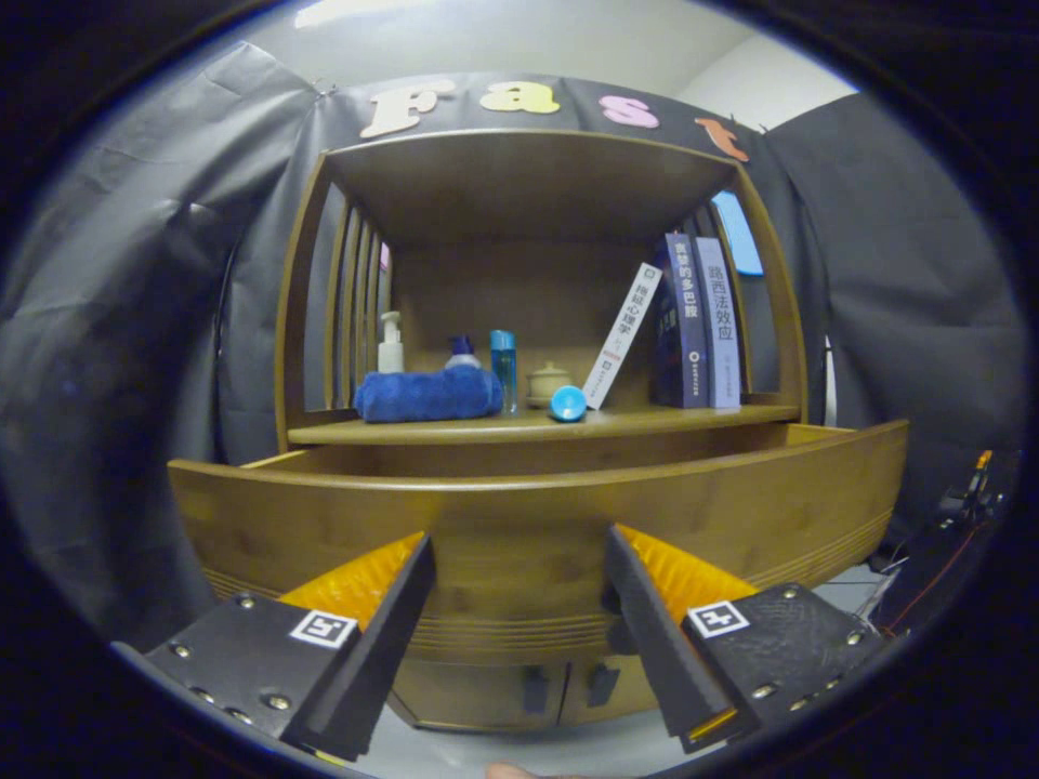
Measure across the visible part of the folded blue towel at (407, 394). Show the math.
True size: about 17.9 cm
Edges: (353, 398), (503, 389)
Size in pixels = sqrt((503 - 353)^2 + (398 - 389)^2) = 150 px
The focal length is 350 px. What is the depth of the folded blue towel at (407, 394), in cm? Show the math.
Depth = focal length * true size / size in pixels = 350 * 17.9 / 150 = 41.8 cm
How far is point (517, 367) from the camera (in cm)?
63.7
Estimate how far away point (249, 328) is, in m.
0.547
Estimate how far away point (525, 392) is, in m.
0.626
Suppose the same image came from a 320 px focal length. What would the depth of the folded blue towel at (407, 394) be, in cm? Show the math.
Depth = focal length * true size / size in pixels = 320 * 17.9 / 150 = 38.2 cm
